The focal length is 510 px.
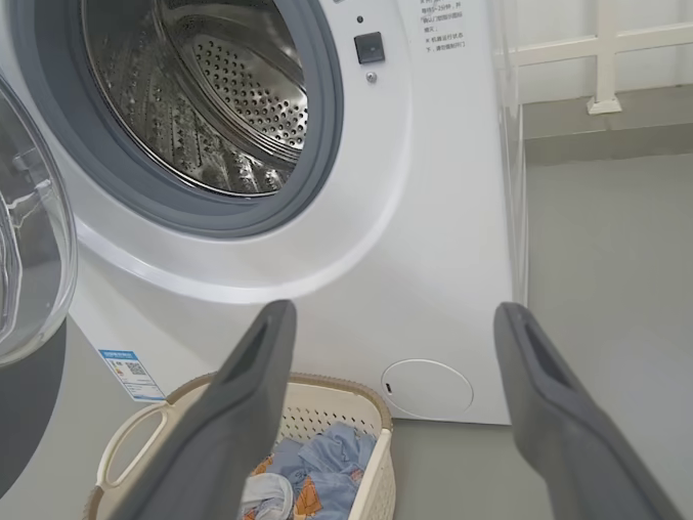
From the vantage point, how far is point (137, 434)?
57.5 cm

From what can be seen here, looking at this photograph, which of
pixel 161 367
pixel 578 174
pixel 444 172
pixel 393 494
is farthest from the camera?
pixel 578 174

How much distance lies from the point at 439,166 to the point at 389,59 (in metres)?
0.095

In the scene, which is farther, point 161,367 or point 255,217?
point 161,367

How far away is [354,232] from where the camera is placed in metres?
0.515

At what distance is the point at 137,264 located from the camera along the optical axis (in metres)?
0.631

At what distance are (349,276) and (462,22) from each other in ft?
0.864

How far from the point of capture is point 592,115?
3.872ft

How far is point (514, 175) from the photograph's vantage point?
0.481 meters

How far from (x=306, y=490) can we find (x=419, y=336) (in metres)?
0.196

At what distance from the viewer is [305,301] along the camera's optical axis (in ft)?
1.852

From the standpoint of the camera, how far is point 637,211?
37.02 inches

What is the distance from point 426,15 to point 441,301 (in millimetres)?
266

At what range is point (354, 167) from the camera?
0.476 m

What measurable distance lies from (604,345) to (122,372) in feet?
2.317

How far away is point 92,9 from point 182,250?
0.283 metres

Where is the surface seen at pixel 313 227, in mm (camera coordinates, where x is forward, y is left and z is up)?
(530, 35, 33)

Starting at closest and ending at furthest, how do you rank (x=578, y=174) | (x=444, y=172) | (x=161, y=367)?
1. (x=444, y=172)
2. (x=161, y=367)
3. (x=578, y=174)

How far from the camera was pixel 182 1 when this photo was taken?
2.631 feet

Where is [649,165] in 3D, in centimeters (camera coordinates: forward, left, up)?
(106.4, -66.1, 20.8)

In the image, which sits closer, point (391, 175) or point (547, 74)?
point (391, 175)

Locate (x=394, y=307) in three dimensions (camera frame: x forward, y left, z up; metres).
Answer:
(0.533, -0.050, -0.051)

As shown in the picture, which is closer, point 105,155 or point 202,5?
point 105,155
